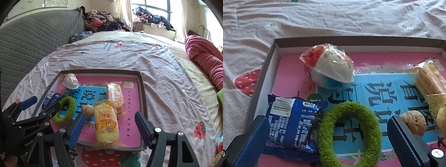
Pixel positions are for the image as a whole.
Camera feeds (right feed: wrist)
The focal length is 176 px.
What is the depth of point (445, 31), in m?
0.34
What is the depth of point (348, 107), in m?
0.19
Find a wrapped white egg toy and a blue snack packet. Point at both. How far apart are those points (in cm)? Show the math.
Wrapped white egg toy: at (329, 66), depth ≈ 20.1 cm
Blue snack packet: at (291, 128), depth ≈ 16.5 cm
Gap in the image plane ≈ 7.3 cm
Depth gap = 20.1 - 16.5 = 3.6 cm
Total distance = sqrt(gap in the image plane^2 + depth gap^2) = sqrt(7.3^2 + 3.6^2) = 8.1 cm
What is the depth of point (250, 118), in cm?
16.9
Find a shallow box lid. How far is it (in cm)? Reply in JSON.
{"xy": [361, 41], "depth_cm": 27.7}
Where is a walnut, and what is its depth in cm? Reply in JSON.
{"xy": [413, 122], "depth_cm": 16.1}
